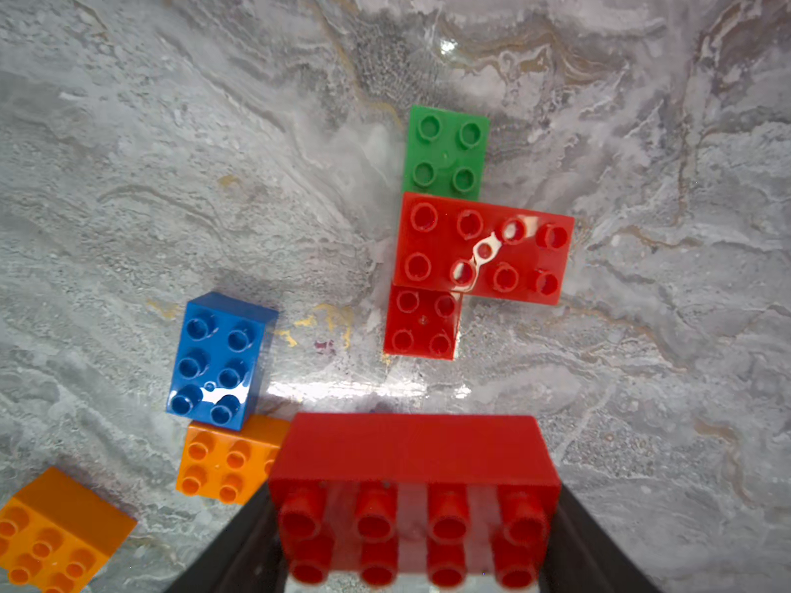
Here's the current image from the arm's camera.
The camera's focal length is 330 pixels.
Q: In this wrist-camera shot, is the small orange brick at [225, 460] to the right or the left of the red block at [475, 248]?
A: left
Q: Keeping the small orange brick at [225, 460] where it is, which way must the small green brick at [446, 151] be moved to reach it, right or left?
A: left
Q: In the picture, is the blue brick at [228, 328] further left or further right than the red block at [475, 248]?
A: left
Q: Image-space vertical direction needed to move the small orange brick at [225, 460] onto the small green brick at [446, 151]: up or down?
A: up
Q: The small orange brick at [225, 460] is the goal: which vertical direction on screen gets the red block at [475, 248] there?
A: down
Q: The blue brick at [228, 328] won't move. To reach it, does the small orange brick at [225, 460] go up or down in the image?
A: up
